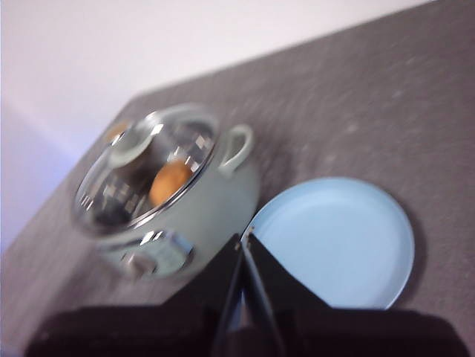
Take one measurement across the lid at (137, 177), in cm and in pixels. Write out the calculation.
Actual size ≈ 21.7 cm
Endpoints: (87, 227), (205, 110)
Size in the image = sqrt((205 - 87)^2 + (227 - 110)^2) = 166 px
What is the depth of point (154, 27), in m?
0.89
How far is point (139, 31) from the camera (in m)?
0.91
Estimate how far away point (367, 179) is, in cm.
43.4
